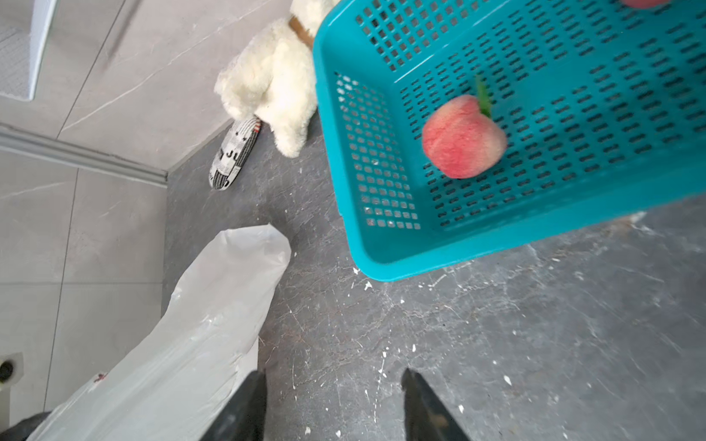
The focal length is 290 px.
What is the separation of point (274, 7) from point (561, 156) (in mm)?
411

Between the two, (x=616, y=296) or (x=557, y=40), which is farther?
(x=557, y=40)

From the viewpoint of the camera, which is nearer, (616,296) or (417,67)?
(616,296)

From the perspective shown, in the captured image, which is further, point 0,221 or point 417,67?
point 0,221

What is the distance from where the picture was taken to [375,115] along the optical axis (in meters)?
0.325

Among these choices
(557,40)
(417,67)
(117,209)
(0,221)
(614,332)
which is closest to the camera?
(614,332)

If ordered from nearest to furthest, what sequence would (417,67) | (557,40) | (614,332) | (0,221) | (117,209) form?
1. (614,332)
2. (557,40)
3. (417,67)
4. (0,221)
5. (117,209)

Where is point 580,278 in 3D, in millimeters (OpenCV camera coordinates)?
(180, 43, 240)

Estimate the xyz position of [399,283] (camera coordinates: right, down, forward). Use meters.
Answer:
(0.051, 0.066, 0.327)

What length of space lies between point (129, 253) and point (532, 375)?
2.817ft

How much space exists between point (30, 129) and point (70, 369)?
48.5cm

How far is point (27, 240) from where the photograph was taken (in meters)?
0.566

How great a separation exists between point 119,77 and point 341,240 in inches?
19.34

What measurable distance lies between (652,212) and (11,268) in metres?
0.961

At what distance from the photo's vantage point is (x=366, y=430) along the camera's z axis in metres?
0.326

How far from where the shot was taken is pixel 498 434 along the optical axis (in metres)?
0.257

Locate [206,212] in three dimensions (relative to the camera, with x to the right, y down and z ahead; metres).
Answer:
(-0.319, -0.015, 0.606)

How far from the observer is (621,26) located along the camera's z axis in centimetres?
24.3

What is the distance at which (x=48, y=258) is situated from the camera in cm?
58.6

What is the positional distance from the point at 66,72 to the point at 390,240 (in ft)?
2.023

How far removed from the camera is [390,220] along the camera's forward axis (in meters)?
0.275

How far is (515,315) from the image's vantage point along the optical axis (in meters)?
0.261

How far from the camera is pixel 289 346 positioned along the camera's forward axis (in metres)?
0.411
